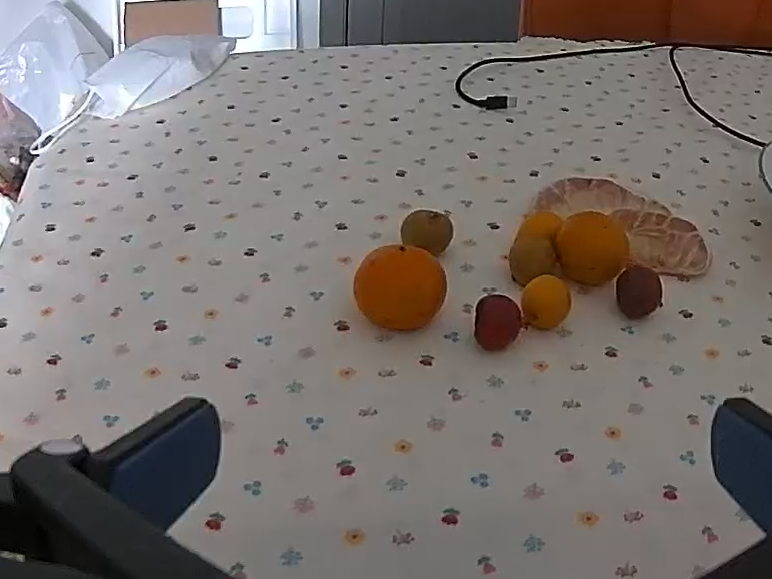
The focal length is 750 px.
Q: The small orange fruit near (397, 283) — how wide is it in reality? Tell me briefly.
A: About 1.7 inches.
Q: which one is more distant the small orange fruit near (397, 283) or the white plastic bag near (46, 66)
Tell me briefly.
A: It's the white plastic bag.
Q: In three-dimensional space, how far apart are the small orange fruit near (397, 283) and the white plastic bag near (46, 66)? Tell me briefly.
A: That's roughly 59.6 inches.
